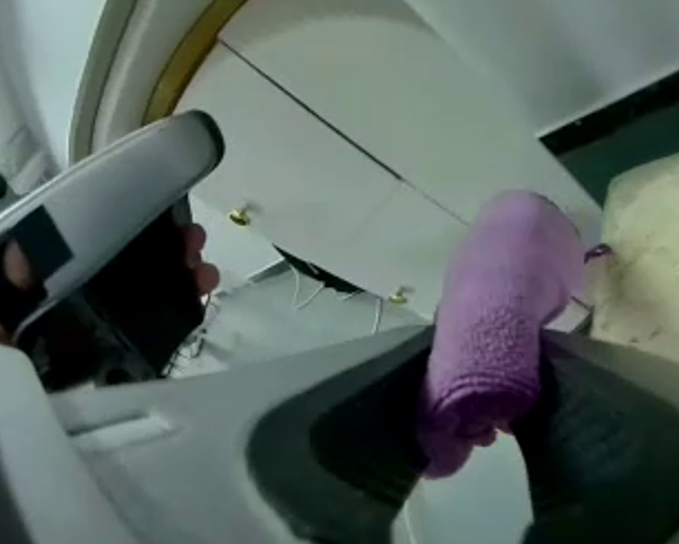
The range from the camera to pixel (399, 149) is 33 centimeters.
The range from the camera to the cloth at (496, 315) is 9 centimeters.
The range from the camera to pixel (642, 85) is 43 centimeters.
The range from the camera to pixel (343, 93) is 30 centimeters.
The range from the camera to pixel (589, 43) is 42 centimeters.
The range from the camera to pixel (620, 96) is 49 centimeters.
